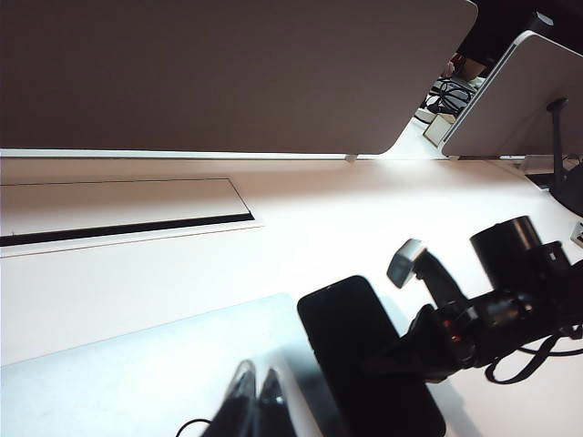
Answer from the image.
Looking at this photo, is the spot at pixel 228,287 or the spot at pixel 11,302 farther from where the picture was taken?
Answer:
The spot at pixel 228,287
what depth is the spot at pixel 127,391 at
Answer:
Roughly 0.339 metres
For this image, determine the depth of the spot at pixel 450,80.
Answer:
Roughly 1.566 metres
camera distance: the spot at pixel 238,123 less than the spot at pixel 315,329? (Y/N)
Answer:
N
Find the depth of the spot at pixel 118,377.
Answer:
Roughly 0.344 metres
Estimate the true distance between the spot at pixel 127,391 and the spot at pixel 11,302.
Answer:
Roughly 0.141 metres
What is the direct line distance between the spot at pixel 315,329 and the spot at pixel 238,123?
Answer:
Roughly 0.345 metres
